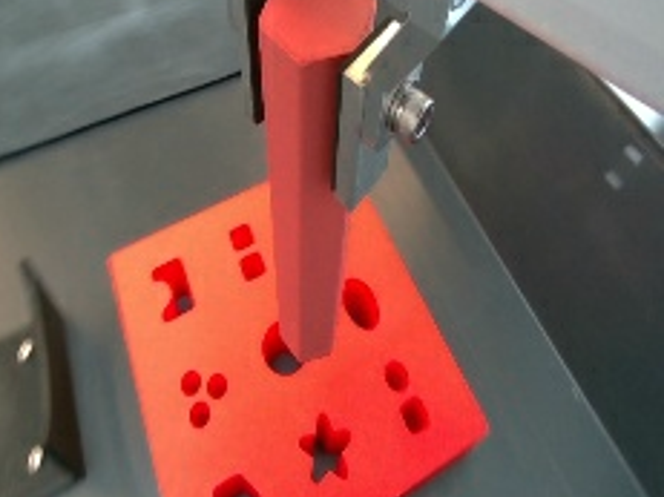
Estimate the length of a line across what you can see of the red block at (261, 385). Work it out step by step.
True span ~ 22.4 cm
Edge pixels: (151, 441), (423, 305)
Span in pixels = sqrt((423 - 151)**2 + (441 - 305)**2) = 304 px
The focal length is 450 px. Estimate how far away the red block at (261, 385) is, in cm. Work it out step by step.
Distance from the camera = focal length * true span / span in pixels = 450 * 22.4 / 304 = 33.2 cm
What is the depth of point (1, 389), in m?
0.38
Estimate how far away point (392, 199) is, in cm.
47.6
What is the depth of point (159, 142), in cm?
50.4
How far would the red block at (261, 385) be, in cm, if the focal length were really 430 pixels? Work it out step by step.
Distance from the camera = focal length * true span / span in pixels = 430 * 22.4 / 304 = 31.7 cm
